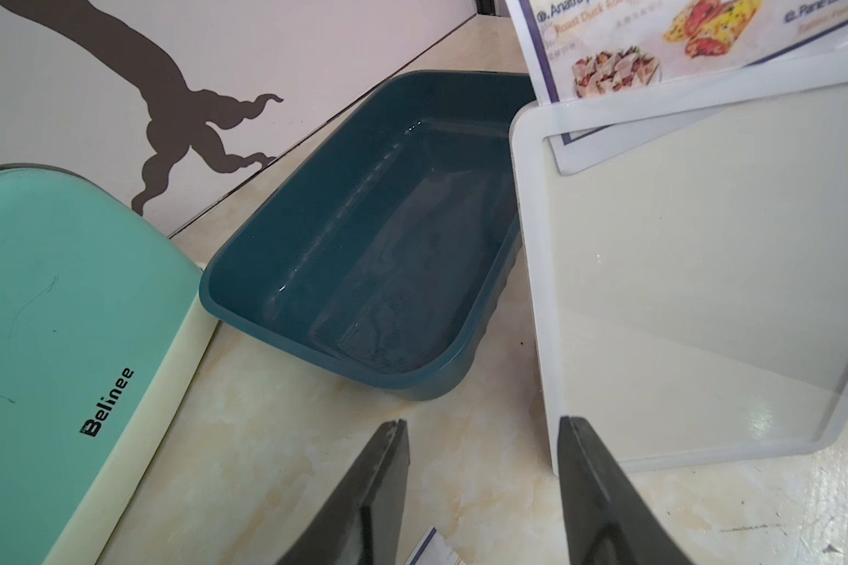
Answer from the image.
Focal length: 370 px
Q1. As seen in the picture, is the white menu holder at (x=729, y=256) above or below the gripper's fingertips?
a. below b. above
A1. b. above

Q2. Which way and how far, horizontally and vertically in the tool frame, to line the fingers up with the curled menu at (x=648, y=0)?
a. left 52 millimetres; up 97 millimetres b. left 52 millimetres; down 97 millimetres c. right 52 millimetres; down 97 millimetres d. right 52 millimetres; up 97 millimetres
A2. d. right 52 millimetres; up 97 millimetres

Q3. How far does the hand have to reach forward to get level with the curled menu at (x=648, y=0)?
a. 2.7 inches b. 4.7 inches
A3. a. 2.7 inches

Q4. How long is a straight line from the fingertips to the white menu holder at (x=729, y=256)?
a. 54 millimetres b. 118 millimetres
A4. b. 118 millimetres

